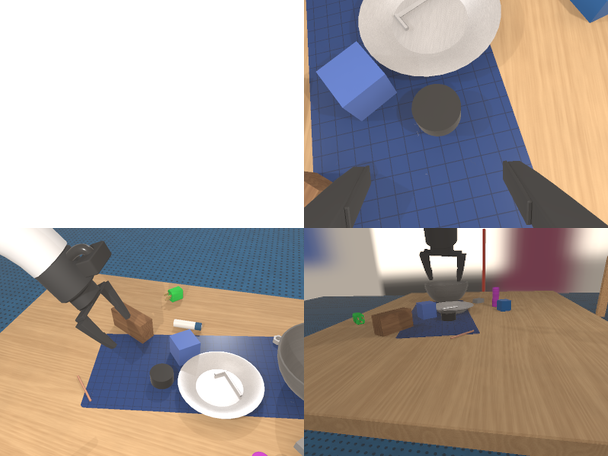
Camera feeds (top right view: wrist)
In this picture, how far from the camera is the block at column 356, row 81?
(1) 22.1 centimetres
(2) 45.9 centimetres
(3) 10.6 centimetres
(1)
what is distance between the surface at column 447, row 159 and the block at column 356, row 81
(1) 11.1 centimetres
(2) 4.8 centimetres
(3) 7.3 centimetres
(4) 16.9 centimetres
(1)
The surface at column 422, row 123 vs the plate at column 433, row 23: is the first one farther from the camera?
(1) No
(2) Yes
(1)
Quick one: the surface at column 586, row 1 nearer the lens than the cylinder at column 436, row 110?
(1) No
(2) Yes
(1)
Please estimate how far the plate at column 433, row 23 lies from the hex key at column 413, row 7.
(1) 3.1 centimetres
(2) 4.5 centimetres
(1)
